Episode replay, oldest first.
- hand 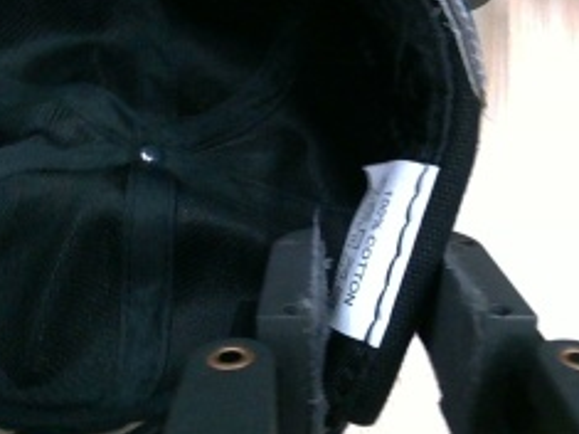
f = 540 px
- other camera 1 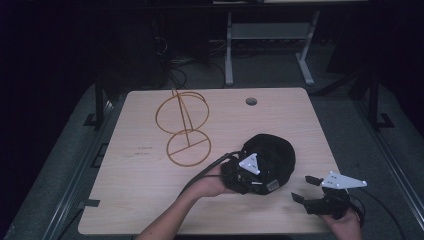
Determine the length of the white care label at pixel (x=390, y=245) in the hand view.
33 mm
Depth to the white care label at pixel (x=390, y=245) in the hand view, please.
94 mm
